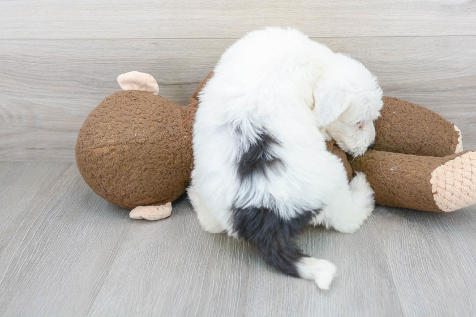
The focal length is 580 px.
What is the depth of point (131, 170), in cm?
82.2
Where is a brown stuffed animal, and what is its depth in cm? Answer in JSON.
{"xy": [163, 153], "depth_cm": 82.9}
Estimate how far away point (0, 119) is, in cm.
101.2
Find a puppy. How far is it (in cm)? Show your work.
Location: (283, 145)
Opposite edges: (276, 268), (290, 30)
Span in the image = sqrt((290 - 276)**2 + (268 - 30)**2) = 238 px
True span ~ 31.4 cm
Depth = focal length * true span / span in the image = 580 * 31.4 / 238 = 76.5 cm
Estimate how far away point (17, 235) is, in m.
0.84
